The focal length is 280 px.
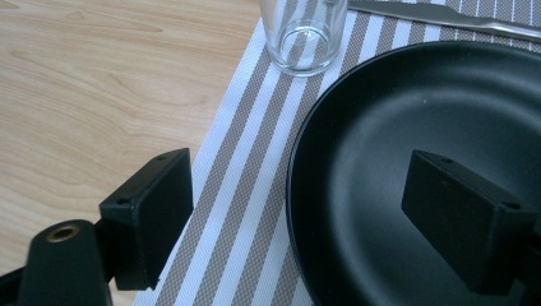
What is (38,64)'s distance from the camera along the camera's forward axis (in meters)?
0.26

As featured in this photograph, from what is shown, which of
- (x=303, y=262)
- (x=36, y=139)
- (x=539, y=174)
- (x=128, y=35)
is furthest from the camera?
(x=128, y=35)

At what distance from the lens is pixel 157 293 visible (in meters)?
0.17

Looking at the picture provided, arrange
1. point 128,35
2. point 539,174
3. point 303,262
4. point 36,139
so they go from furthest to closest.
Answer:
point 128,35 → point 36,139 → point 539,174 → point 303,262

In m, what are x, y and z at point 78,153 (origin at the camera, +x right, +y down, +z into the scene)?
(-0.153, 0.001, 0.220)

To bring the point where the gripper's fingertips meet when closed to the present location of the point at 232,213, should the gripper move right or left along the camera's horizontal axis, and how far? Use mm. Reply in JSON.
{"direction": "left", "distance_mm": 34}

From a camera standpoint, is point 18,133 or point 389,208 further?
point 18,133

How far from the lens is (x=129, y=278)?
6.9cm

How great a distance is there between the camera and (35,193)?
0.21 meters

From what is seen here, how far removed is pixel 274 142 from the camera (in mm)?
203

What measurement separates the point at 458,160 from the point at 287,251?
0.412 ft

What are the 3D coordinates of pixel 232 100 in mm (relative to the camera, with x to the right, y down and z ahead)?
(-30, -42, 221)

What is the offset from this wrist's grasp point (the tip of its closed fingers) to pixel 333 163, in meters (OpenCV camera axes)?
(0.033, 0.001, 0.070)

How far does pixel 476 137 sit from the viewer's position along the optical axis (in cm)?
18.3

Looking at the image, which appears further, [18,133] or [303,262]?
[18,133]

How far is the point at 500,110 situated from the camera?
0.19 metres

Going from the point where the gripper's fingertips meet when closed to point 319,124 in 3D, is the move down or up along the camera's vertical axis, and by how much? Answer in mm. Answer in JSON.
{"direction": "up", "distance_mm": 25}

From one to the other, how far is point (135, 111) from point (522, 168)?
0.28 m

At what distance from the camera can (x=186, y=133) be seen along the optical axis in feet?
0.71

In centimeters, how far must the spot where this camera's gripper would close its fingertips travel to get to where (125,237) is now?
6.5

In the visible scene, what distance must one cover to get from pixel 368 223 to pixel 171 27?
0.24m

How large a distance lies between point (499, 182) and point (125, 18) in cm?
33.9

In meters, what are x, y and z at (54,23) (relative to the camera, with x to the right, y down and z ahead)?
(-0.221, -0.132, 0.282)

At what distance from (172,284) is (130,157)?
100 millimetres

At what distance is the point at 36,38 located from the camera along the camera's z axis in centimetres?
27.6

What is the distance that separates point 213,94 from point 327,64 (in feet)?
0.30

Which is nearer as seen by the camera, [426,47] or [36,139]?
[426,47]
